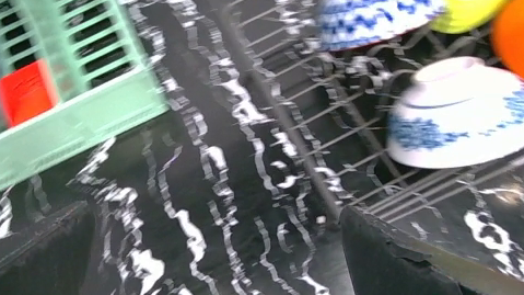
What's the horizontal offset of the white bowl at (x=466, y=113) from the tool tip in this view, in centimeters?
right by 17.8
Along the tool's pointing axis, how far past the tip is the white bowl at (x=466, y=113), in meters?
0.143
